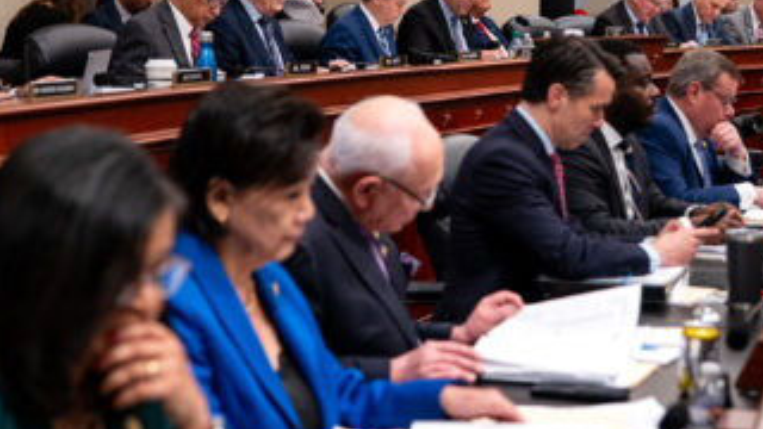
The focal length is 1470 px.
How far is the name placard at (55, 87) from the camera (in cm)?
415.0
